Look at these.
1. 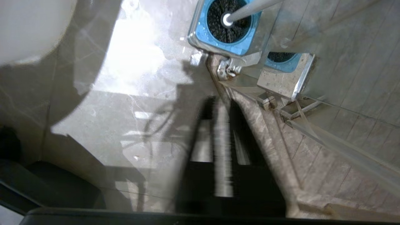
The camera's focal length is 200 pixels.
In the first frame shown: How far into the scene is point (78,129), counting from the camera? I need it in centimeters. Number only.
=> 52.8
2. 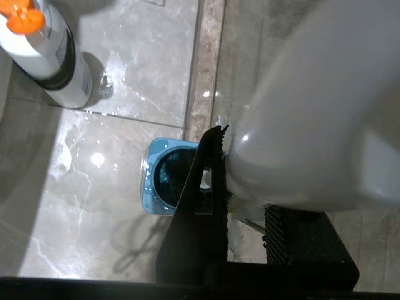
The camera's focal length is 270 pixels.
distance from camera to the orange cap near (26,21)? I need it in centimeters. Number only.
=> 23.1
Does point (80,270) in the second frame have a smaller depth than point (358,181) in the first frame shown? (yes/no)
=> yes
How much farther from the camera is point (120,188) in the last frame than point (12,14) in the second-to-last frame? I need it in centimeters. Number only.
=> 21.8
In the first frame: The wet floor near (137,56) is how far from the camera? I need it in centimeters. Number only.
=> 50.1
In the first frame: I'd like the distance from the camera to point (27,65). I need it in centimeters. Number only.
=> 47.3
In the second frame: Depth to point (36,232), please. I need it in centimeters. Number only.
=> 48.6
